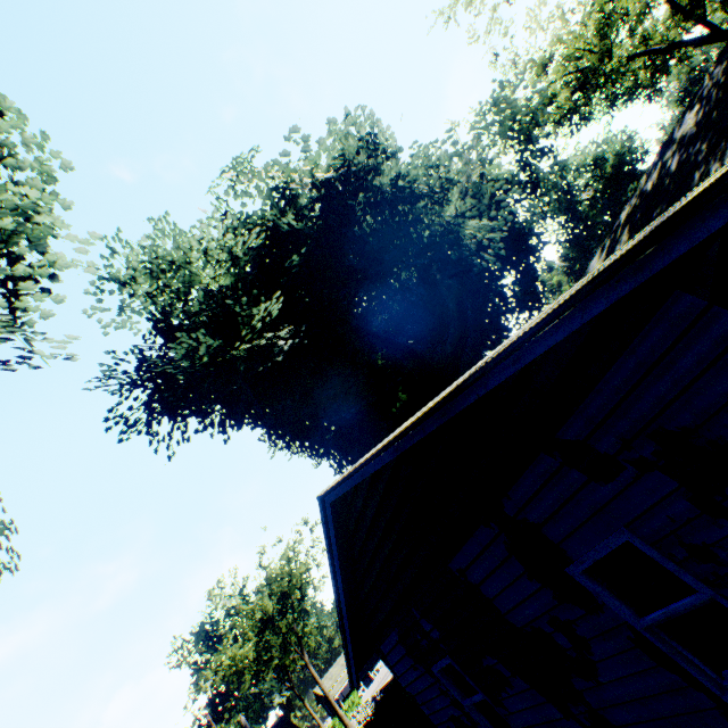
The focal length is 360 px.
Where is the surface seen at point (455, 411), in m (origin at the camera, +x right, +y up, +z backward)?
(0.91, -0.47, -3.62)

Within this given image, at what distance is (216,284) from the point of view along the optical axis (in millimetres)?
16750

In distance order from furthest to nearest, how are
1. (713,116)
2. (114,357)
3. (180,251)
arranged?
(180,251), (114,357), (713,116)

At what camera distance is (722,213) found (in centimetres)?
190

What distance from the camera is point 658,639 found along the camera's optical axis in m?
3.69

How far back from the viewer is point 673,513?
3.12 m

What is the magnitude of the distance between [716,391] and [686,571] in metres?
1.79

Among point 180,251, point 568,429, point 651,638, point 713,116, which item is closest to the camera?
point 568,429

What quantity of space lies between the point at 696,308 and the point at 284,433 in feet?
82.7

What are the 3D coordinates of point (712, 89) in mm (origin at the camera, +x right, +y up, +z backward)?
(10491, 8266, -10953)

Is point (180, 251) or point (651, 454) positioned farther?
point (180, 251)

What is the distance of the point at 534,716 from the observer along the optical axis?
5.58 m

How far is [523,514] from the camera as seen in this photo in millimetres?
4215

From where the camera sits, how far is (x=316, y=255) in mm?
16906

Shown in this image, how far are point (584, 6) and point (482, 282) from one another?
19515mm

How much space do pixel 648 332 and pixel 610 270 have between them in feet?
2.86

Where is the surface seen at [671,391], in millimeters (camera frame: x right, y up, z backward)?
(2361, -214, -2793)

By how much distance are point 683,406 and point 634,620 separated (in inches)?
101

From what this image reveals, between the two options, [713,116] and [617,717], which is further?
[713,116]

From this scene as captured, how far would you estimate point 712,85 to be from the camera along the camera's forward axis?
11.0m

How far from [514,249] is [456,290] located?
654cm

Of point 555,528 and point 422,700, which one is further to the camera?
point 422,700

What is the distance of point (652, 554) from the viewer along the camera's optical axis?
3.37m
